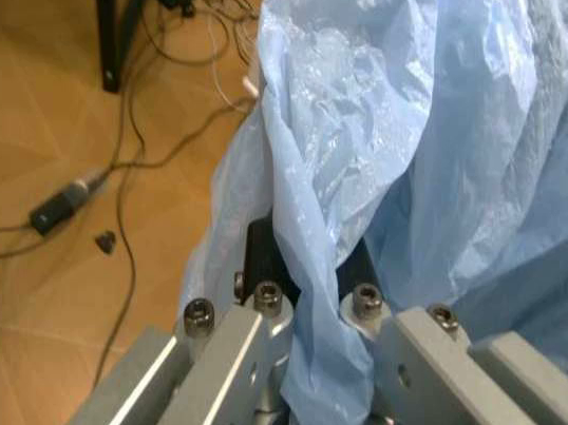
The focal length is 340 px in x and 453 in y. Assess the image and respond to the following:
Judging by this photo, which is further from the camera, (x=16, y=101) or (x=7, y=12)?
(x=7, y=12)

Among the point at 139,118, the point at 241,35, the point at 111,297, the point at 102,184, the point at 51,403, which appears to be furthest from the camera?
the point at 241,35

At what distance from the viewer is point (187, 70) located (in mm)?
1324

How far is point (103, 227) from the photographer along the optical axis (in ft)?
3.06

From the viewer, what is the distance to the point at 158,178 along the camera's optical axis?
1061 millimetres

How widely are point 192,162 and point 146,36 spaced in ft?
1.69

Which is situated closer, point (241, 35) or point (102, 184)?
point (102, 184)

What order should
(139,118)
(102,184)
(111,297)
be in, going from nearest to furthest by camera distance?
(111,297) → (102,184) → (139,118)

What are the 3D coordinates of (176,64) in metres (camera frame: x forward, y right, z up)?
(1.324, -0.419, 0.435)

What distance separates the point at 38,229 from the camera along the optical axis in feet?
2.79

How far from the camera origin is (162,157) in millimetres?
1102

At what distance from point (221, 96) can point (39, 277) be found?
767mm

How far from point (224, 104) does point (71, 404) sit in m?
0.88

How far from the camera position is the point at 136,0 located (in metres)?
1.33

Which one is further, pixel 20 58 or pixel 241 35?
pixel 241 35

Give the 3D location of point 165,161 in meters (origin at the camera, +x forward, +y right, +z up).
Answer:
(1.097, -0.385, 0.124)

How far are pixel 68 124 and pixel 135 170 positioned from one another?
0.24 meters

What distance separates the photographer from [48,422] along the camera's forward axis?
27.64 inches

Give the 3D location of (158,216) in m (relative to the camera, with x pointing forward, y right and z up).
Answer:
(1.002, -0.371, -0.009)

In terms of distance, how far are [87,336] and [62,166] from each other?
413 millimetres

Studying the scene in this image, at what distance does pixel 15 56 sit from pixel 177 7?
644 mm

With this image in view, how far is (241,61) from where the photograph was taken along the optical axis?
1.45m

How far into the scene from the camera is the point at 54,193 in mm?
931
